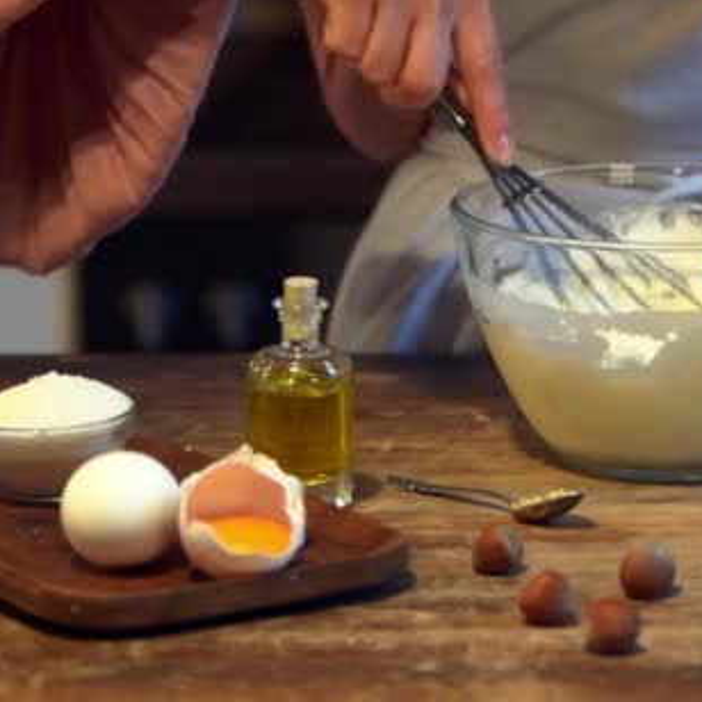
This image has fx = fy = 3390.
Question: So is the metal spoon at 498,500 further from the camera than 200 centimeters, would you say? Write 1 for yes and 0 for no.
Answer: 0

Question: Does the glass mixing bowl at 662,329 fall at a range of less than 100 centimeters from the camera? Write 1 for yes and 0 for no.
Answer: 0

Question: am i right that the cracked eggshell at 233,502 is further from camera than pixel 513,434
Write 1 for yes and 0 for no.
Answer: 0

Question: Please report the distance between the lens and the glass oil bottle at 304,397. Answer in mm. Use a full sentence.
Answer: The glass oil bottle at 304,397 has a depth from the camera of 1522 millimeters.

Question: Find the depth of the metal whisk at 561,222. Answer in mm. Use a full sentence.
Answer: The z-distance from the camera to the metal whisk at 561,222 is 1653 millimeters.

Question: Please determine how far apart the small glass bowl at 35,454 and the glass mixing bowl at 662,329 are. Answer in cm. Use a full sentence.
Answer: The actual distance between the small glass bowl at 35,454 and the glass mixing bowl at 662,329 is close to 28.6 centimeters.

